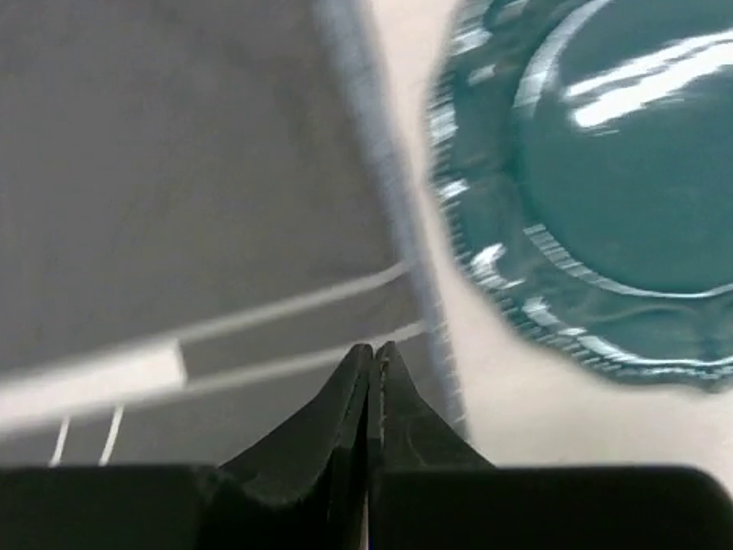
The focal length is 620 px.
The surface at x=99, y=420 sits 40.1cm from the camera.
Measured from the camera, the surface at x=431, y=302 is 30.1cm away.
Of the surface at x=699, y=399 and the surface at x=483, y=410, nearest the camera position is the surface at x=699, y=399.
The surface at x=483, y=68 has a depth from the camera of 28.2cm.
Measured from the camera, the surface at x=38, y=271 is 41.5cm away.
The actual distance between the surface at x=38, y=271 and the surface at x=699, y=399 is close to 39.3cm.
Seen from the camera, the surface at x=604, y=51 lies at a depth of 25.9cm.
